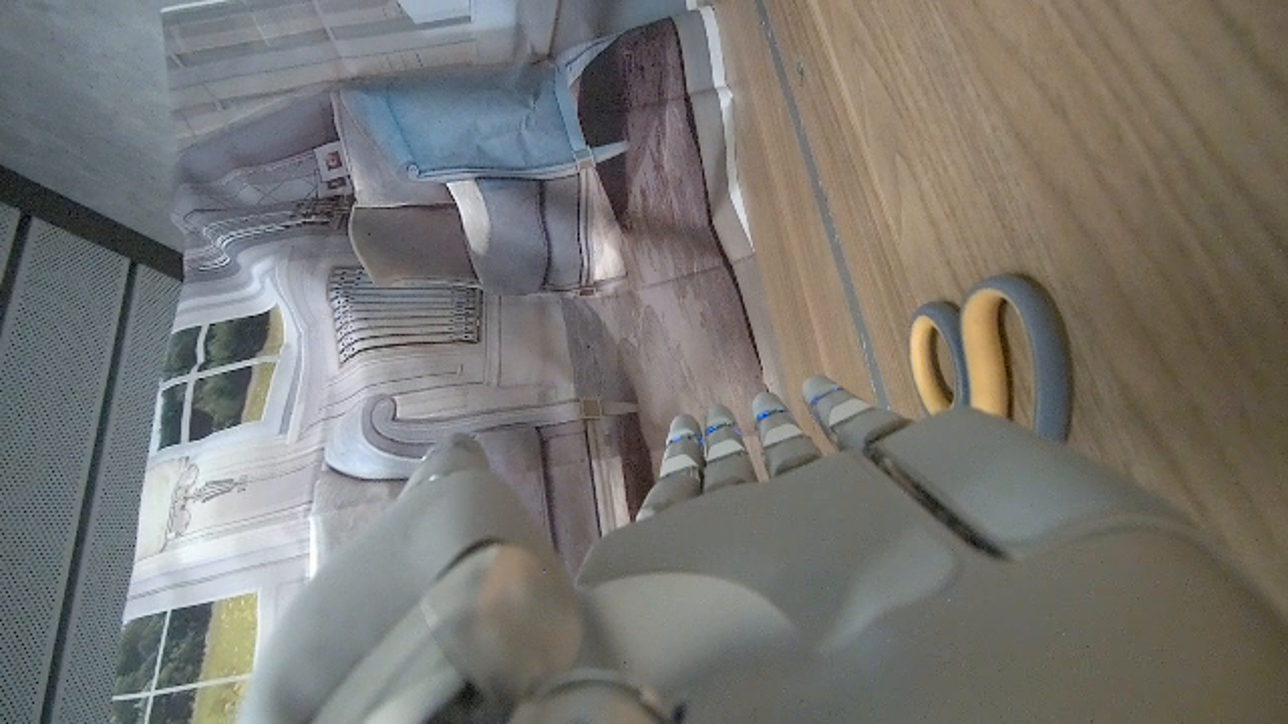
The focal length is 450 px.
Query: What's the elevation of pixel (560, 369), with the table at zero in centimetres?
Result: around 27.3 cm
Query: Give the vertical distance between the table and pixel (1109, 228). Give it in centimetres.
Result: around 0.0 cm
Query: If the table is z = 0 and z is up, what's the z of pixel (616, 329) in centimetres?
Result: around 20.5 cm
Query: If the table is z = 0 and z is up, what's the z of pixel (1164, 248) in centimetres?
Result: around 0.0 cm
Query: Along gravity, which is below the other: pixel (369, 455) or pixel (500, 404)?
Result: pixel (500, 404)
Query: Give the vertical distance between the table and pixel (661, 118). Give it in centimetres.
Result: around 9.5 cm
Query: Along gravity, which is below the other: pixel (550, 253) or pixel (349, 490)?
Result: pixel (550, 253)
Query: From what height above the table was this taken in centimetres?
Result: around 12.2 cm
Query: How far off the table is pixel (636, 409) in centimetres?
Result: around 18.9 cm
